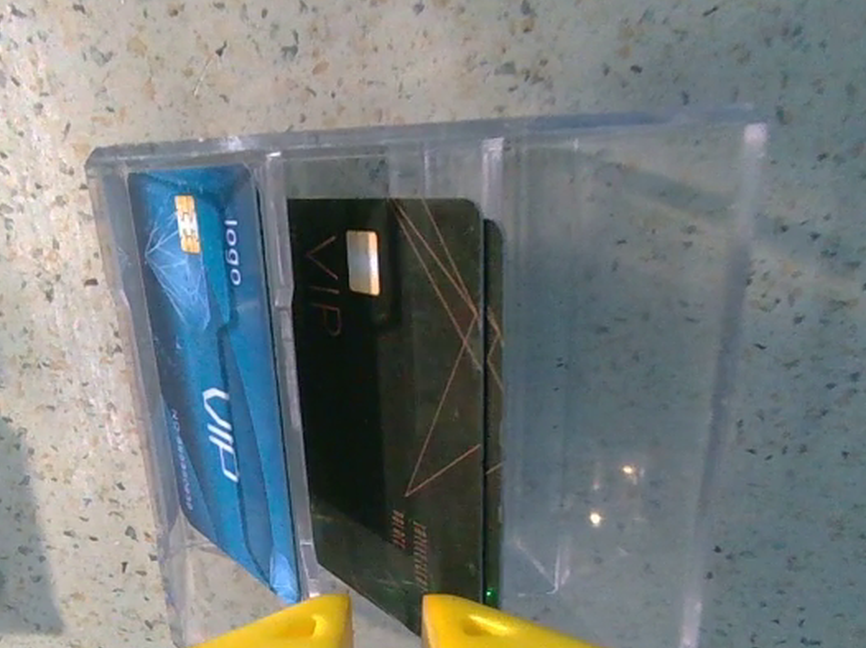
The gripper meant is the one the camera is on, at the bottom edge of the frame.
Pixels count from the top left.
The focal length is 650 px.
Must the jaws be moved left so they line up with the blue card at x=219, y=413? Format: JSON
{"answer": true}

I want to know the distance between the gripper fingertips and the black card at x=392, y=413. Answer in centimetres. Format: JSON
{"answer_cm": 3.9}

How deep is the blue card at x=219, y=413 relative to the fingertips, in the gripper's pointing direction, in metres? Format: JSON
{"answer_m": 0.050}

